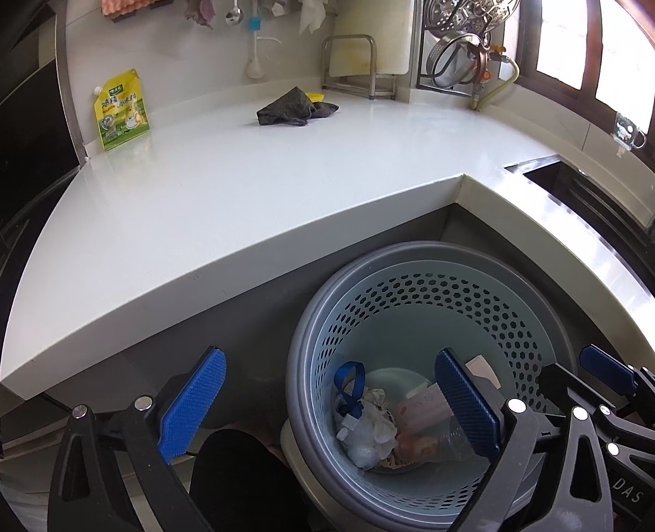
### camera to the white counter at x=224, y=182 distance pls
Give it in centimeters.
~21.0 centimeters.

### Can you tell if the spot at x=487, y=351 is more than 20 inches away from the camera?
No.

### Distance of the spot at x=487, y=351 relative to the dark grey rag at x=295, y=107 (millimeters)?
~421 millimeters.

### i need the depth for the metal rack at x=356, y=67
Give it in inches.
~19.7 inches.

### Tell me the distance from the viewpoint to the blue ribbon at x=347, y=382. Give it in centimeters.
~32.6 centimeters.

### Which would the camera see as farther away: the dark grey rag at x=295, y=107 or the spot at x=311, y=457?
The dark grey rag at x=295, y=107.

